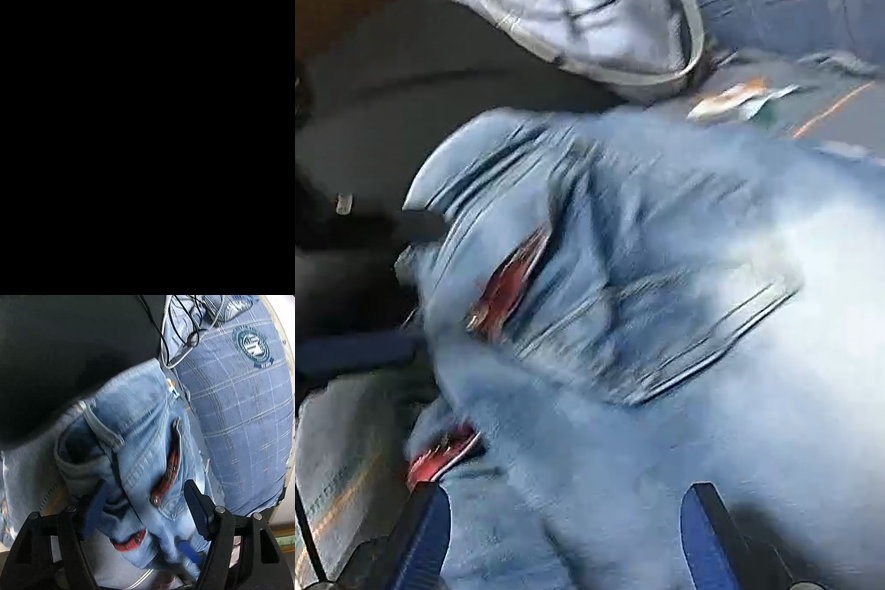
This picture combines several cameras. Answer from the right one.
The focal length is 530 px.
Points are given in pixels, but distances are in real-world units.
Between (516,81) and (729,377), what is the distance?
0.274 meters

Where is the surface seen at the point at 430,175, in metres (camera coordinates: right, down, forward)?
(-0.079, -0.061, 0.252)

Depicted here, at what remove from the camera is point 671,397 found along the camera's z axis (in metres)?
0.151

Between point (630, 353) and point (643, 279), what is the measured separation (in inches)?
1.03

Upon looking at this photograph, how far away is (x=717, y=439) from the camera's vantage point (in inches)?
5.51

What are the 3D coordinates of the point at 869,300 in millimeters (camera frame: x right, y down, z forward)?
(83, 0, 141)

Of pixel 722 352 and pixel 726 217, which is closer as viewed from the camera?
pixel 722 352

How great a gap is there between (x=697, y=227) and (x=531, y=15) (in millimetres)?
275

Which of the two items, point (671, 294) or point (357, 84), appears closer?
point (671, 294)

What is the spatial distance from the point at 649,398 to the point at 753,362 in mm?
32

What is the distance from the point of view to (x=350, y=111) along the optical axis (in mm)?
315

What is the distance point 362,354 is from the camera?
0.657 ft

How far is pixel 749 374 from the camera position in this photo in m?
0.146

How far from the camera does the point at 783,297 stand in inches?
6.09

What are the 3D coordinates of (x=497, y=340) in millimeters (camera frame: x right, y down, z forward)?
(-32, 15, 178)

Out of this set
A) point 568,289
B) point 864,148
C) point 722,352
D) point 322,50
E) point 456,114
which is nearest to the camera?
point 722,352

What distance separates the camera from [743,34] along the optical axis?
1.257ft

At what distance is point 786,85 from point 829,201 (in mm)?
227

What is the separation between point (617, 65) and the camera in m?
0.357

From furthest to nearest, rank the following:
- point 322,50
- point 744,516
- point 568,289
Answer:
point 322,50 → point 568,289 → point 744,516

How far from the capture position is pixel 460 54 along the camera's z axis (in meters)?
0.348

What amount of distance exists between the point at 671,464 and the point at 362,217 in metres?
0.135

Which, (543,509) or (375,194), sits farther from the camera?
(375,194)
